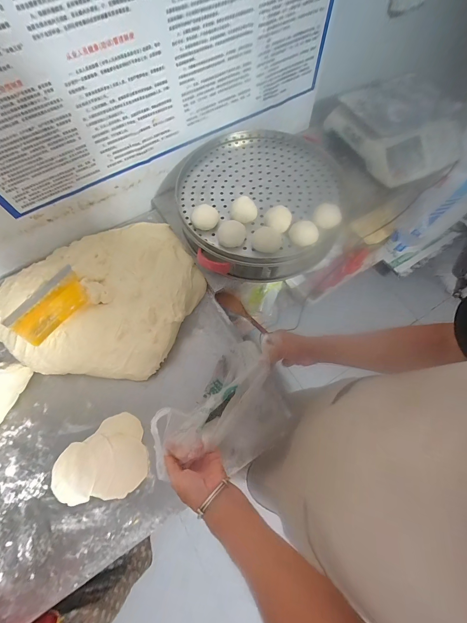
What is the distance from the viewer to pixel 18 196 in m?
0.640

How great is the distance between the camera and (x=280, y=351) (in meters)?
0.517

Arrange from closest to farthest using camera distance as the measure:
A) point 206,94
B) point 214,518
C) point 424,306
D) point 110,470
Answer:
point 214,518, point 110,470, point 206,94, point 424,306

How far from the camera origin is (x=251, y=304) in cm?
102.9

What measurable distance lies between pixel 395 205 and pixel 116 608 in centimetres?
168.7

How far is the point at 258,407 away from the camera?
0.649m

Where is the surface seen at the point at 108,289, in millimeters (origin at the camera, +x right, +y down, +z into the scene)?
(-311, -54, 647)

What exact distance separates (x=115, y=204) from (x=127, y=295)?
340mm

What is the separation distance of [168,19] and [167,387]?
0.803m

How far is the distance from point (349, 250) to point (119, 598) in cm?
153.0

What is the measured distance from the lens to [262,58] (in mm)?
699

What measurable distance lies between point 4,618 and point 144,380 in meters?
0.503

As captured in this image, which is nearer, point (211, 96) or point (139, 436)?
point (139, 436)

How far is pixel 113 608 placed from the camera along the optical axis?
80.5 cm

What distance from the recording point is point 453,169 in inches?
40.62

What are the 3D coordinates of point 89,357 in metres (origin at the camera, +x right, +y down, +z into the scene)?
(-0.340, 0.109, 0.614)

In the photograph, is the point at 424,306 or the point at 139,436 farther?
the point at 424,306

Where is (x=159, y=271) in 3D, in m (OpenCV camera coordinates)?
(-0.189, -0.102, 0.660)

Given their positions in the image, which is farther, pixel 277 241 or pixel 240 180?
pixel 240 180

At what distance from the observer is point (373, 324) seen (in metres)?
1.955

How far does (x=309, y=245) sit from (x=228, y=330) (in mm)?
310

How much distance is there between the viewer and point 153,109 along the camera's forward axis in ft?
2.111

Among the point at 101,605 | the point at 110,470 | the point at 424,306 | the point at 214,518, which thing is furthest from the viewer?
the point at 424,306
